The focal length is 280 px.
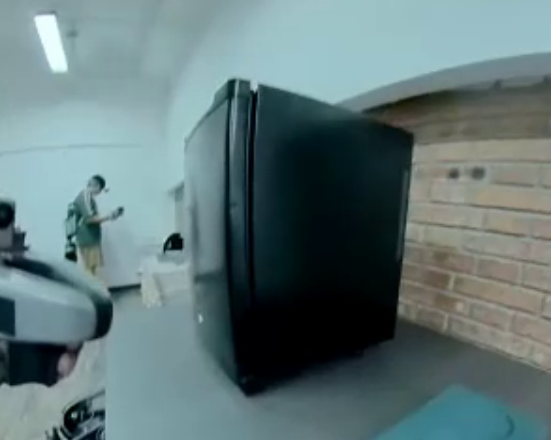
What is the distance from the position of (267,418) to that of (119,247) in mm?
4243

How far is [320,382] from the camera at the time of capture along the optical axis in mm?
458

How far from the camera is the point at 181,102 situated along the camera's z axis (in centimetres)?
335.2

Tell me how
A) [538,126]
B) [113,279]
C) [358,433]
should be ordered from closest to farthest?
[358,433] → [538,126] → [113,279]

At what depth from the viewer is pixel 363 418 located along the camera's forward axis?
343 millimetres

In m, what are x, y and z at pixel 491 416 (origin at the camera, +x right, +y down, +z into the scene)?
(0.259, 0.230, 0.221)

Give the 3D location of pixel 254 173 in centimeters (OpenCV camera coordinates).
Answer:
(-3.0, -6.7, 44.1)

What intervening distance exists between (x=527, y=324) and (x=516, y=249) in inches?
7.25

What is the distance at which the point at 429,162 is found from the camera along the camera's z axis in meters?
0.761

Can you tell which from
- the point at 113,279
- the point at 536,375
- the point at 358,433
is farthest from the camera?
the point at 113,279

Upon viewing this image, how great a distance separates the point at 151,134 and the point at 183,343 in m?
4.154

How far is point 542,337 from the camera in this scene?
410 mm

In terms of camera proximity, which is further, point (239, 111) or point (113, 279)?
point (113, 279)

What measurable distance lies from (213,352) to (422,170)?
0.732m

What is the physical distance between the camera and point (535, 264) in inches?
18.23

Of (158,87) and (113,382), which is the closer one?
(113,382)

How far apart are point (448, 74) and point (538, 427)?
754mm

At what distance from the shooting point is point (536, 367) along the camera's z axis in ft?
1.315

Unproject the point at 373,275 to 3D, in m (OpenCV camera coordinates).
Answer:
(0.193, 0.105, 0.542)

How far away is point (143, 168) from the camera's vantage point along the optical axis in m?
4.201

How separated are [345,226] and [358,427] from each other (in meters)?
0.343

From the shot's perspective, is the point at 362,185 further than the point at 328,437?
Yes

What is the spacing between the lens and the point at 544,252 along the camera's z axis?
1.467 feet
